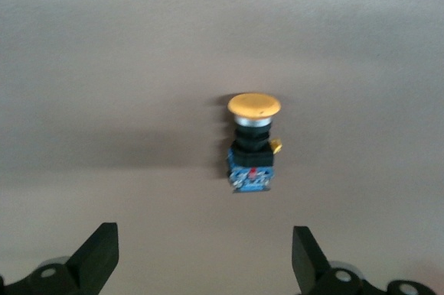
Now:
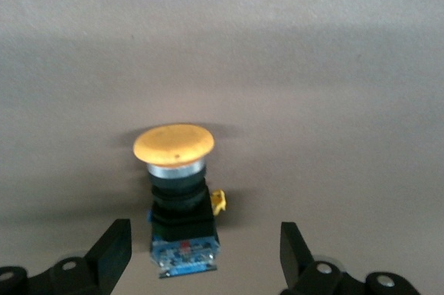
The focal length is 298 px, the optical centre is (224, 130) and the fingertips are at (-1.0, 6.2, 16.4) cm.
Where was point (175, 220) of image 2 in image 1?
[248, 154]
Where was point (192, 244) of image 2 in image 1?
[257, 171]
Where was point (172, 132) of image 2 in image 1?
[251, 98]
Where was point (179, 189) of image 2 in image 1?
[254, 134]
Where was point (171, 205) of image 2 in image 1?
[246, 144]
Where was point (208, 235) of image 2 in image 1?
[269, 165]
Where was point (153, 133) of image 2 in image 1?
[240, 97]
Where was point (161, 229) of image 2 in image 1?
[238, 159]
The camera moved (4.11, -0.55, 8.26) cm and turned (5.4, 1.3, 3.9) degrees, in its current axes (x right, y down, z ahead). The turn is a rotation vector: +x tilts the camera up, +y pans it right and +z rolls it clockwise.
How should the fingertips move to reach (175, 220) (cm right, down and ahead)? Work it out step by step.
In image 1: (248, 154)
Lens distortion: small
Corrected for the turn = (248, 154) rotated by (-5.4, -1.3, -3.9) degrees = (244, 181)
Shift in x = 244 - 175 = 69 px
Pixels from centre = 244 - 224 = 20 px
Depth = (focal length × move right - pixels from centre × move ahead) / shift = (298 × 4.11 - 20 × 8.26) / 69 = (1224.78 - 165.2) / 69 = 1059.58 / 69 = 15.4 cm
Right of the camera = (x - centre x) × depth / focal length = (175 - 224) × 15.4 / 298 = -2.5 cm
Down from the camera = (y - centre y) × depth / focal length = (220 - 130) × 15.4 / 298 = 4.7 cm
Offset = (right, down, depth) - fingertips = (-2.5, 4.7, 15.4) - (-1.0, 6.2, 16.4) = (-1.5, -1.5, -1.0) cm
If I closed now, would that point be between the fingertips? maybe
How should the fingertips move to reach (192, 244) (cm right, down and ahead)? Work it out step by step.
In image 1: (257, 171)
Lens distortion: small
Corrected for the turn = (257, 171) rotated by (-5.4, -1.3, -3.9) degrees = (254, 198)
Shift in x = 254 - 192 = 62 px
Pixels from centre = 254 - 224 = 30 px
Depth = (focal length × move right - pixels from centre × move ahead) / shift = (298 × 4.11 - 30 × 8.26) / 62 = (1224.78 - 247.8) / 62 = 976.98 / 62 = 15.8 cm
Right of the camera = (x - centre x) × depth / focal length = (192 - 224) × 15.8 / 298 = -1.7 cm
Down from the camera = (y - centre y) × depth / focal length = (244 - 130) × 15.8 / 298 = 6.0 cm
Offset = (right, down, depth) - fingertips = (-1.7, 6.0, 15.8) - (-1.0, 6.2, 16.4) = (-0.7, -0.2, -0.6) cm
If I closed now, would that point be between the fingertips? yes
